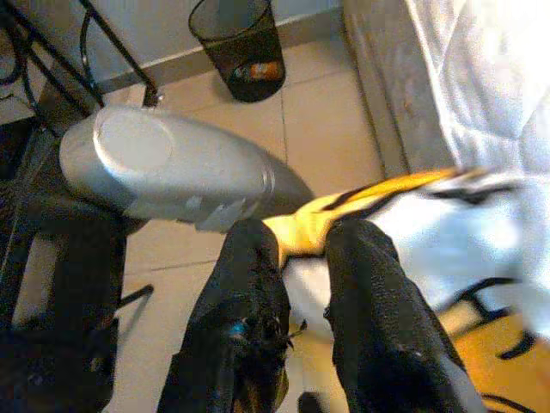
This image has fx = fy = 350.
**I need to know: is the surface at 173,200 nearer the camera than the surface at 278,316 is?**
No.

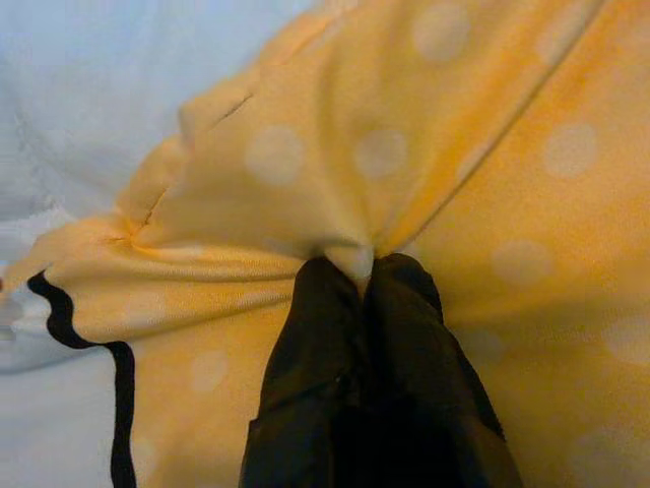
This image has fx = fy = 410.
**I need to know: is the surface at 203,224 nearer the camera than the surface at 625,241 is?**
No.

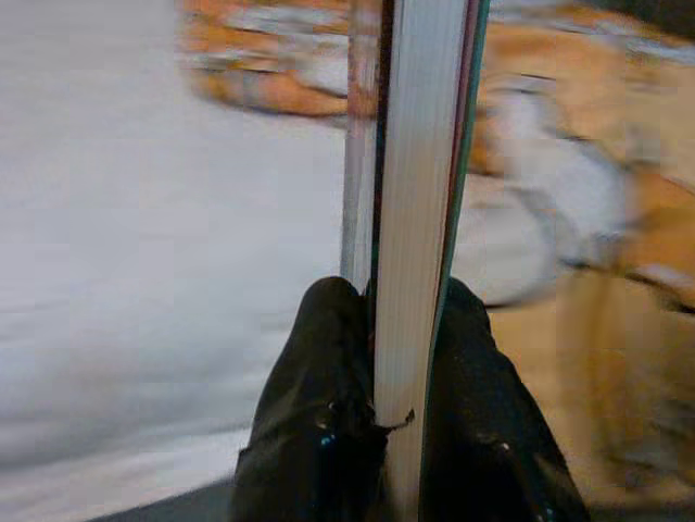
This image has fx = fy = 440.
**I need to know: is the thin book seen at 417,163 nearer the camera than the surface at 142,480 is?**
Yes.

